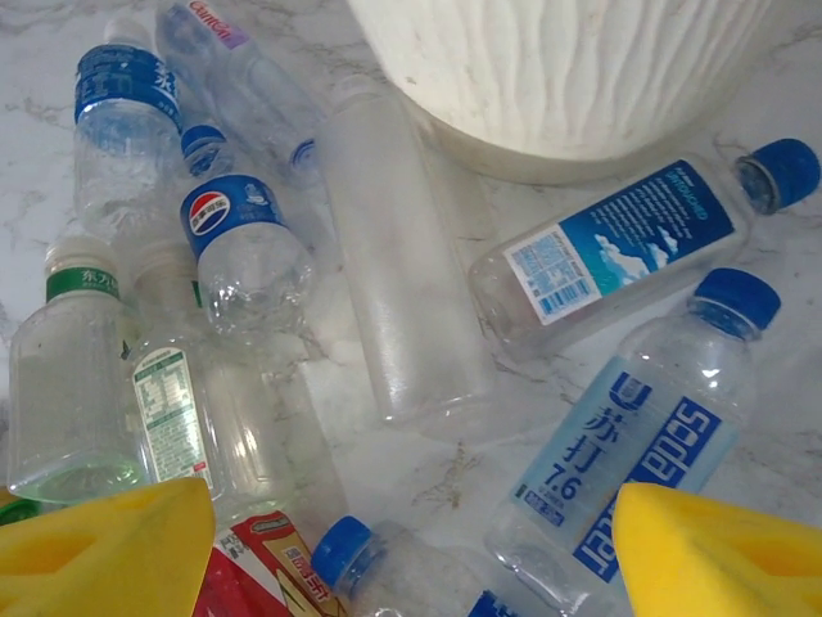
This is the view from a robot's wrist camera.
Operator: If this photo were flipped horizontally, would the red-and-gold label at 276,553 appear on the left or right side of the gripper?
Robot: Right
Operator: If the pale bottle at 71,373 is pushed straight away from the red-and-gold label at 276,553, which way does the pale bottle at 71,373 slide in the image, left or right?
Robot: Left
Operator: If a caption for this image read 'the pale bottle at 71,373 is on the right, the Pepsi bottle at 238,238 is on the left', would the caption contain an error?
Robot: Yes
